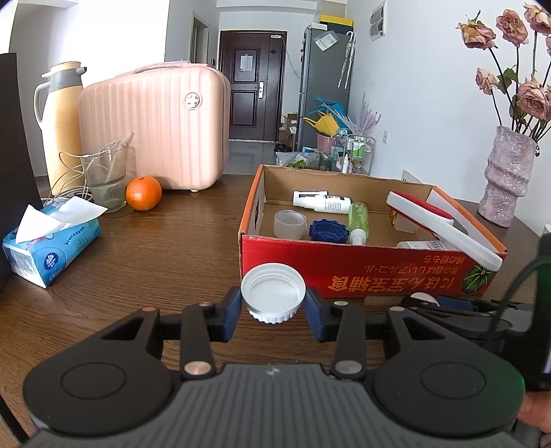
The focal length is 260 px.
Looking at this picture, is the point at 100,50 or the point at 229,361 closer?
the point at 229,361

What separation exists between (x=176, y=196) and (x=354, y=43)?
2.934 m

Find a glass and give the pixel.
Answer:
[105,181]

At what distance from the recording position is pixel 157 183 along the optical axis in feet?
1.337

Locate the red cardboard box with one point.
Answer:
(344, 272)

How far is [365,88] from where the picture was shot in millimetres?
2081

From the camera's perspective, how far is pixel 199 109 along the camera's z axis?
0.387 metres

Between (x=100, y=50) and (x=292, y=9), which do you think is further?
(x=292, y=9)

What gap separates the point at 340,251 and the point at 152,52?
2833 millimetres

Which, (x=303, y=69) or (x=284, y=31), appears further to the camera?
(x=284, y=31)

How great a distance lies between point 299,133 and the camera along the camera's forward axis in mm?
2950

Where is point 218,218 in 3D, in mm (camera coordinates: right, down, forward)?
(-86, -18, 396)

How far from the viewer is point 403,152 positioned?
56.83 inches

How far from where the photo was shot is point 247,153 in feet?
12.616

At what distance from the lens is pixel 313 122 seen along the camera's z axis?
2.578 metres

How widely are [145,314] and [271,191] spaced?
36.9 centimetres

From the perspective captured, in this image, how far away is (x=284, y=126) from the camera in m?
4.078

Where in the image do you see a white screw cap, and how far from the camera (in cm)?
(273, 292), 15.0 cm

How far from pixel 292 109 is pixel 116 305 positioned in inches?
182.50

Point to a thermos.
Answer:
[62,121]

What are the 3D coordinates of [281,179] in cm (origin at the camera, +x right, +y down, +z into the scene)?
(1.3, -8.4, 42.8)

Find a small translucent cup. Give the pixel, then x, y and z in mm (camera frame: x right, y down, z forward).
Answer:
(289, 224), at (21, -7, 339)

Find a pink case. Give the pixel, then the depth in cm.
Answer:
[155, 128], 39.5 cm
